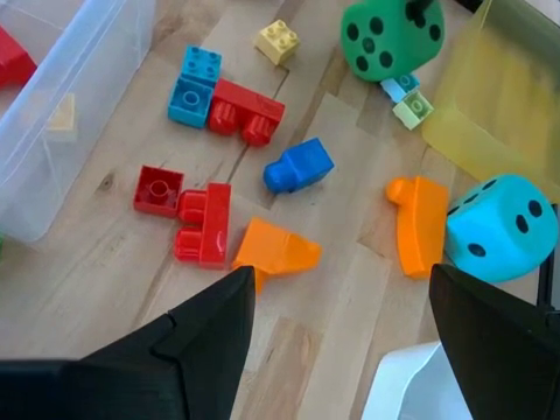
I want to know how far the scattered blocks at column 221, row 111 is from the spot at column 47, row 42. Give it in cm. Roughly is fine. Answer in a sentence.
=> The scattered blocks at column 221, row 111 and the spot at column 47, row 42 sit about 15 cm from each other.
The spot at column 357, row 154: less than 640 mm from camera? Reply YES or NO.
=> YES.
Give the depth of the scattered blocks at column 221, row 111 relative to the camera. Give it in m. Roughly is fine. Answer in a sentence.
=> The scattered blocks at column 221, row 111 appears at a camera distance of 0.33 m.
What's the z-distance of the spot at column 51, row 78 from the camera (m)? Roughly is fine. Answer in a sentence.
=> In this image, the depth of the spot at column 51, row 78 is roughly 0.17 m.
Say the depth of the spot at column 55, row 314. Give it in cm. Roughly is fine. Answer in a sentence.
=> The range from the camera to the spot at column 55, row 314 is 27 cm.
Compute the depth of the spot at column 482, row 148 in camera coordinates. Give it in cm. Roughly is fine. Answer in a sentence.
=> The spot at column 482, row 148 lies at roughly 39 cm from the camera.
